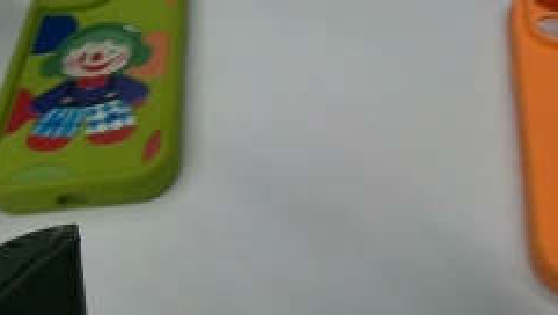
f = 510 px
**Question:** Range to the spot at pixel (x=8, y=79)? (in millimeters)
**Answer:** 216 millimeters

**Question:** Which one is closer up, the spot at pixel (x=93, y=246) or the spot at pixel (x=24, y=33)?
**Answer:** the spot at pixel (x=93, y=246)

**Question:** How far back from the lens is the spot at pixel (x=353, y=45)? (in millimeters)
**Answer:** 233 millimeters

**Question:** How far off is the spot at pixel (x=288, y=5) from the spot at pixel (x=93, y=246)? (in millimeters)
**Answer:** 151 millimeters

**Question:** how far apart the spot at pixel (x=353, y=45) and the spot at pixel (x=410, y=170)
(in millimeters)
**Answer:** 75 millimeters

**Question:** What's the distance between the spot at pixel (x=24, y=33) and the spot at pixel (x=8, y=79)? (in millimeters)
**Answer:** 32 millimeters

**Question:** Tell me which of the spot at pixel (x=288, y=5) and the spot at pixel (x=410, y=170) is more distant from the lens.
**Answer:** the spot at pixel (x=288, y=5)

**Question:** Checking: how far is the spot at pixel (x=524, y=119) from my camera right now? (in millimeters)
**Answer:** 186 millimeters

